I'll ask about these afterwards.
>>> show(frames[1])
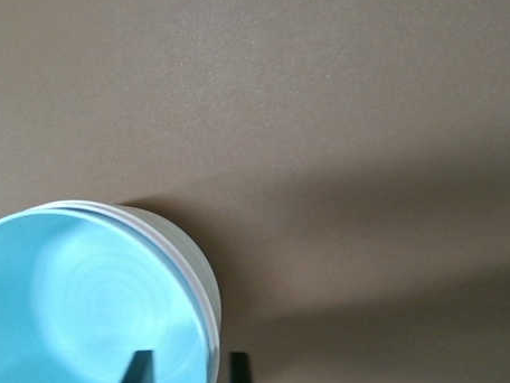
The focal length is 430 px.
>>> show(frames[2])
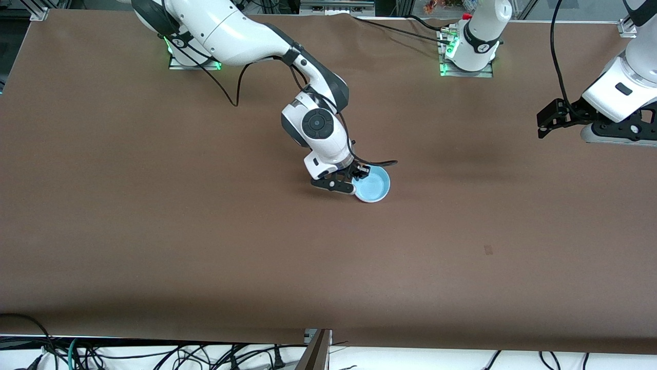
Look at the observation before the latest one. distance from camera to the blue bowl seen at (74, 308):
9 inches
